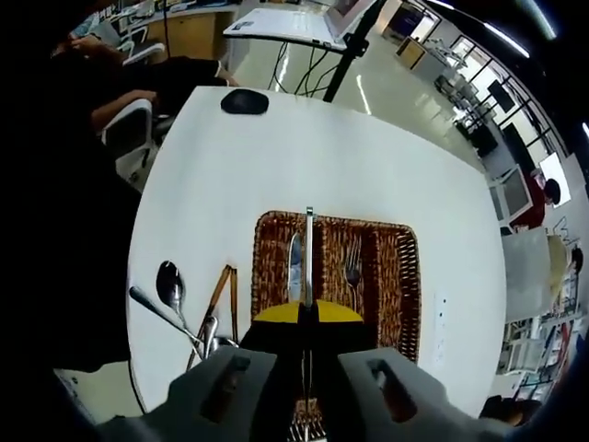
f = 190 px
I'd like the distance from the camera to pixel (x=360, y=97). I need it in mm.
Around 1923mm
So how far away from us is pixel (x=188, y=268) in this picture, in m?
Around 0.231m
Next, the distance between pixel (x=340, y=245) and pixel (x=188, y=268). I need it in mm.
Around 231mm
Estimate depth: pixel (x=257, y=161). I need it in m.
Around 0.318m
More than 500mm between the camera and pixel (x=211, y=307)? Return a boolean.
False
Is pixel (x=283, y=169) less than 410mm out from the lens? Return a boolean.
True
